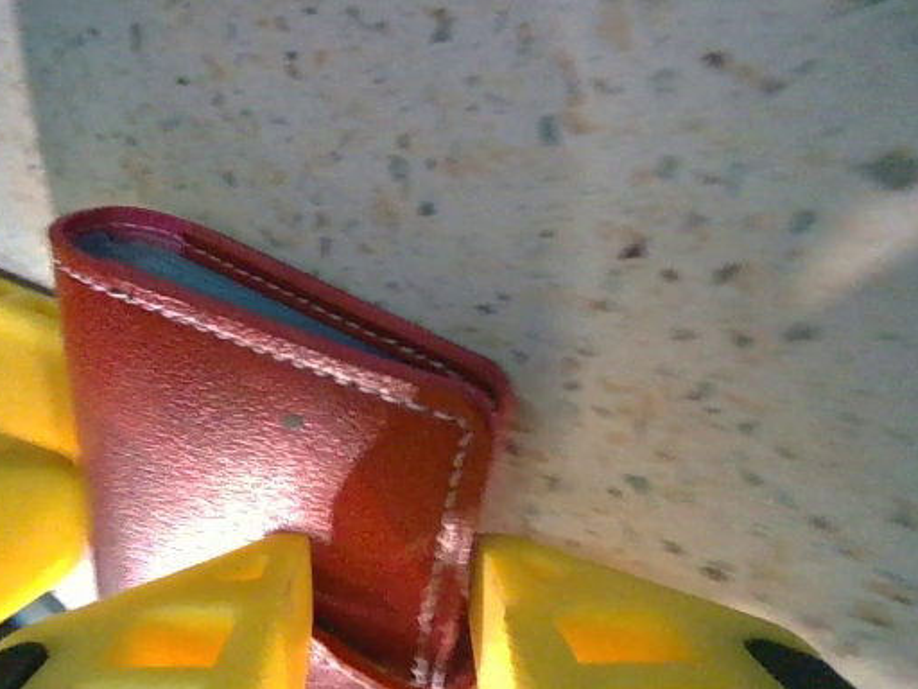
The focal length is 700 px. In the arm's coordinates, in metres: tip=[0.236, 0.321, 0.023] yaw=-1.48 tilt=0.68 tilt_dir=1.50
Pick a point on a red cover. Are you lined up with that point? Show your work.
Red cover: at (235, 426)
Where the gripper would land, going straight down: (389, 569)
Error right in the image ~ -0.020 m
Error up in the image ~ 0.018 m
Image right, in the arm's axes = (cos(yaw), sin(yaw)) = (cos(-1.48), sin(-1.48)) = (0.091, -0.996)
Image up, in the arm's axes = (-sin(yaw), cos(yaw)) = (0.996, 0.091)
Move = error right * image right + error up * image up = -0.020 * (0.091, -0.996) + 0.018 * (0.996, 0.091) = (0.016, 0.022) m
Goal = tip + move = (0.236, 0.321) + (0.016, 0.022) = (0.252, 0.343) m
Distance to move = sqrt(0.016**2 + 0.022**2) = 0.027 m
Lined up (within 0.02 m)? 0.027 >= 0.02, so no
